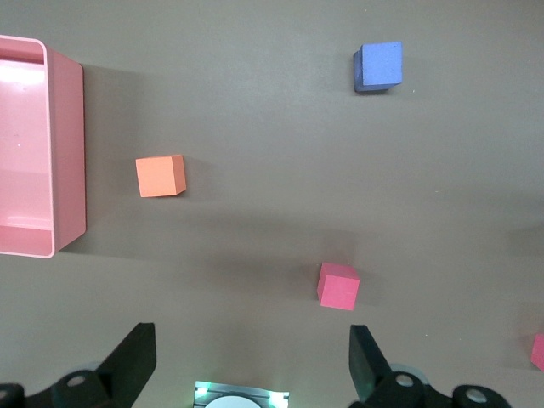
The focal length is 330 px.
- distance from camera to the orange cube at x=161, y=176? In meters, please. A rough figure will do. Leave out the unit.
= 0.52
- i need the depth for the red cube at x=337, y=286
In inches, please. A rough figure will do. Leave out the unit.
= 22
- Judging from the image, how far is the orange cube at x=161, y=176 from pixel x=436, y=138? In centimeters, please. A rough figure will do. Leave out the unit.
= 47
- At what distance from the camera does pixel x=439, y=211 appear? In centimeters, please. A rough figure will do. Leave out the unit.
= 59
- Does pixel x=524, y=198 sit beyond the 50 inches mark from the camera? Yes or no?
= No
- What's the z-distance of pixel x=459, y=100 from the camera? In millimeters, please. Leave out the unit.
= 551
